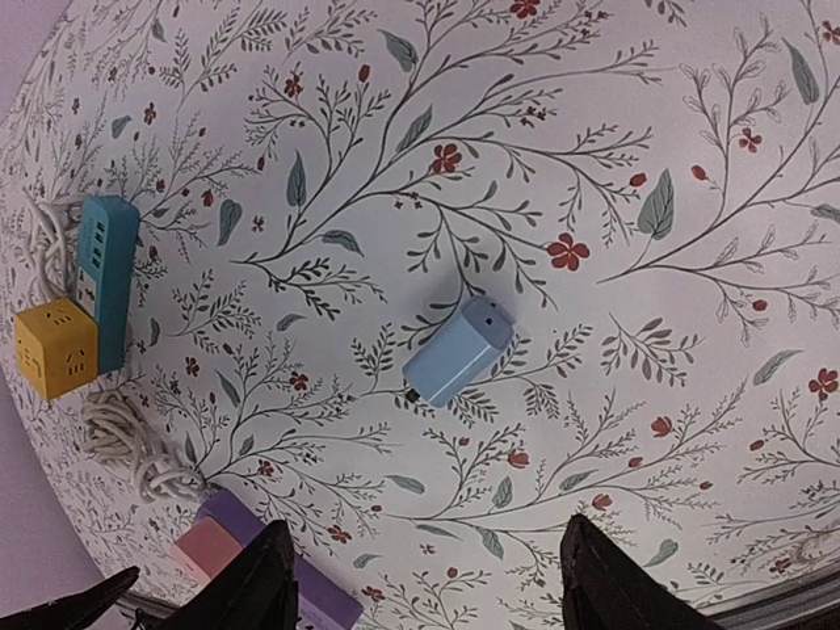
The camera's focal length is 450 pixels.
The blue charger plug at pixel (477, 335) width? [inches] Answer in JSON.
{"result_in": 1.0}
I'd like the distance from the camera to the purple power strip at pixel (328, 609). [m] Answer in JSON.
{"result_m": 0.294}
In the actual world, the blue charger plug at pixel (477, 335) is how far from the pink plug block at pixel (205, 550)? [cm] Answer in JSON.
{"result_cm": 26.6}
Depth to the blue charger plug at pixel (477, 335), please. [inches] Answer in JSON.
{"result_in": 7.3}
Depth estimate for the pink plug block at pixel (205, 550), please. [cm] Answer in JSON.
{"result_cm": 27.6}
